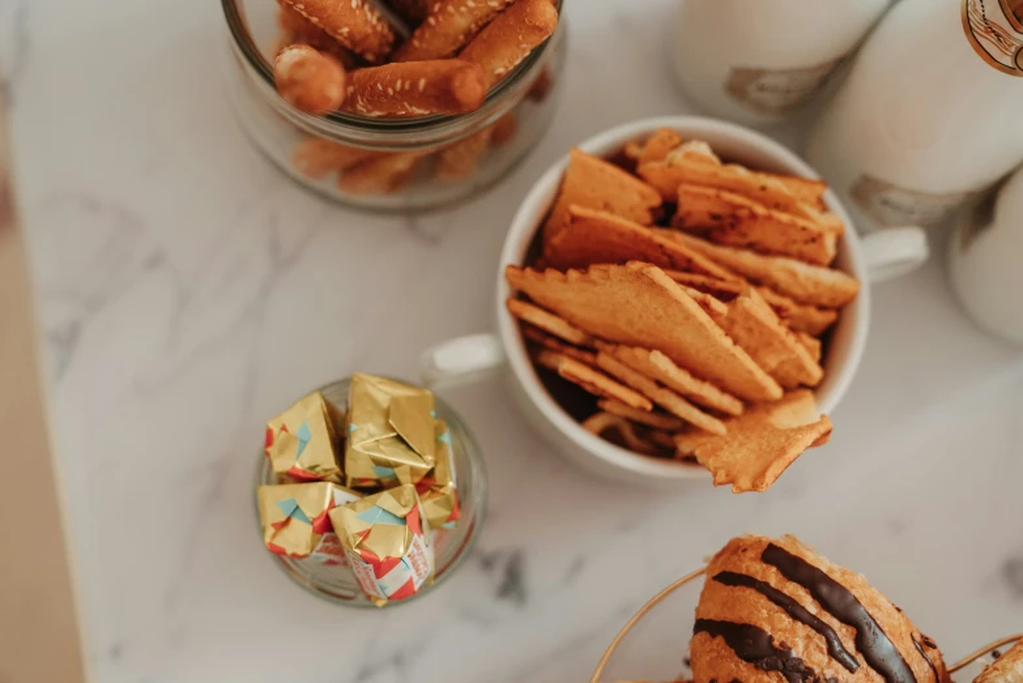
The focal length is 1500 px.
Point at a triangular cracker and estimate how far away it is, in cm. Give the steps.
Position in the image: (648, 321)
Opposite edges: (507, 267), (781, 392)
Apparent span = sqrt((781 - 507)**2 + (392 - 267)**2) = 301 px
Physical span ~ 8.9 cm
Distance from the camera = focal length * physical span / apparent span = 1500 * 8.9 / 301 = 44.4 cm
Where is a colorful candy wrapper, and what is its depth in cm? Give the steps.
Position in the image: (387, 543)
Opposite edges: (373, 495), (403, 598)
Apparent span = sqrt((403 - 373)**2 + (598 - 495)**2) = 107 px
Physical span ~ 3.1 cm
Distance from the camera = focal length * physical span / apparent span = 1500 * 3.1 / 107 = 43.5 cm
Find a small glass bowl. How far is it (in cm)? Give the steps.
Position in the image: (444, 541)
Opposite edges: (288, 575), (484, 470)
Apparent span = sqrt((484 - 288)**2 + (575 - 470)**2) = 222 px
Physical span ~ 7.1 cm
Distance from the camera = focal length * physical span / apparent span = 1500 * 7.1 / 222 = 48.0 cm
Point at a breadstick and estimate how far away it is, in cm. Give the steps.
Position in the image: (416, 89)
Opposite edges: (348, 93), (485, 84)
Apparent span = sqrt((485 - 348)**2 + (93 - 84)**2) = 137 px
Physical span ~ 3.7 cm
Distance from the camera = focal length * physical span / apparent span = 1500 * 3.7 / 137 = 40.5 cm
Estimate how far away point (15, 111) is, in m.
0.523
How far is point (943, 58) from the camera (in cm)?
43.8
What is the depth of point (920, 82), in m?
0.447
